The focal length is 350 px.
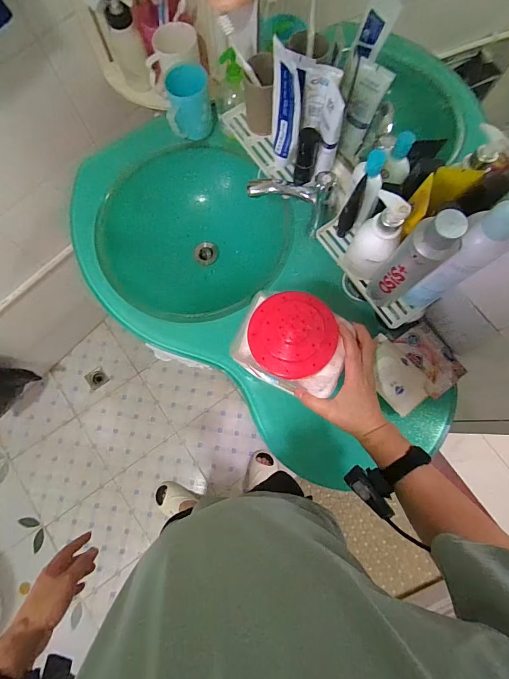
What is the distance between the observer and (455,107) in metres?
0.75

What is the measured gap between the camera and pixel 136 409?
139.5 cm

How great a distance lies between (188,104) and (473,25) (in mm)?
1186

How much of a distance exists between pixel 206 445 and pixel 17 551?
763 mm

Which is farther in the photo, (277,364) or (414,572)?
(414,572)

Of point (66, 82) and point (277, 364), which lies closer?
point (277, 364)

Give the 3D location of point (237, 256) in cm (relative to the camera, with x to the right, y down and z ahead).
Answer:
(-4.1, -20.0, 83.3)

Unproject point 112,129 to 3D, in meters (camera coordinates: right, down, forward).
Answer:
(-0.346, -0.513, 0.846)

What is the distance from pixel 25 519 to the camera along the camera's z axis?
128.9cm

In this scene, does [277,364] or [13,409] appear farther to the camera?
[13,409]

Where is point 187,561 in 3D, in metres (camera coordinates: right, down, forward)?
(-0.061, 0.202, 0.315)

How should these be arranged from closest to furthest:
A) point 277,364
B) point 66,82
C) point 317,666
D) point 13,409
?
point 317,666
point 277,364
point 66,82
point 13,409

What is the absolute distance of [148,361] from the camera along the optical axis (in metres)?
1.42

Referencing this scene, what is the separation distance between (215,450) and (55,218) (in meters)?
0.95

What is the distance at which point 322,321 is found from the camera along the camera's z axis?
0.45 meters

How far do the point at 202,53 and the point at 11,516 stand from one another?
1.60m

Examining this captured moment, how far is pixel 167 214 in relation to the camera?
790mm

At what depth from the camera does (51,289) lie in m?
1.12

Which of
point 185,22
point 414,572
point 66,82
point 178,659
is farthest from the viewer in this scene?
point 66,82

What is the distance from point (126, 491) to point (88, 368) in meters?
0.51

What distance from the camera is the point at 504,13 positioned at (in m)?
1.15

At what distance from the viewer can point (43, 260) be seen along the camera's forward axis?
1028 mm

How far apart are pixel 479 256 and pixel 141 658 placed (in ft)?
1.60
